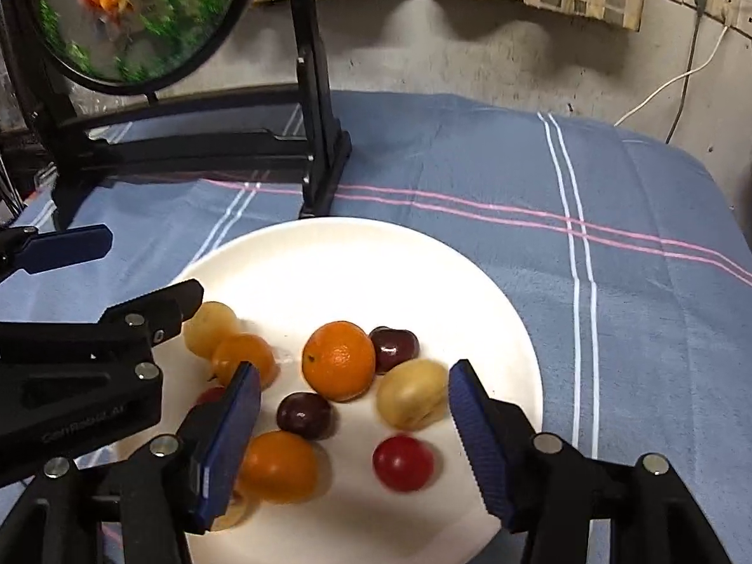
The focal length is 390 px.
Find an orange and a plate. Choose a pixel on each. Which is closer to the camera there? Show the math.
Orange: at (338, 354), depth ~ 20.5 cm
Plate: at (360, 547), depth ~ 16.3 cm
Comparison: 16.3 < 20.5
Closer to the camera: plate
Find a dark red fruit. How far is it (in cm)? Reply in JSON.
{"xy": [402, 460], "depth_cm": 17.5}
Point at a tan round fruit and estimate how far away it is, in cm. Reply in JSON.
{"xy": [413, 392], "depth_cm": 18.6}
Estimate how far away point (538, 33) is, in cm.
70.0
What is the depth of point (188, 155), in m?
0.37
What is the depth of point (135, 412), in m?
0.09
